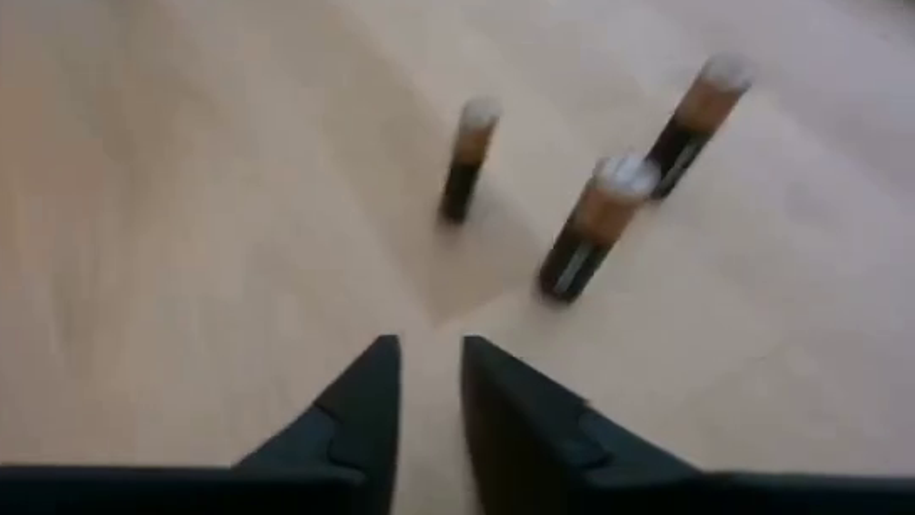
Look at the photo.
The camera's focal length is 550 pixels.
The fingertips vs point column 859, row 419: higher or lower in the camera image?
higher
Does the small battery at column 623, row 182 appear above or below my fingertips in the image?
above
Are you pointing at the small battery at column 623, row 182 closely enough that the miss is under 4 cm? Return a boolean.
false
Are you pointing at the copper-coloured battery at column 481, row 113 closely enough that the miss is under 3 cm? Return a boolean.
false
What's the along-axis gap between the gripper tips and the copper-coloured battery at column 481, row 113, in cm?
5.0 cm
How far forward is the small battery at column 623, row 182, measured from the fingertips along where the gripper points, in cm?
2.6 cm
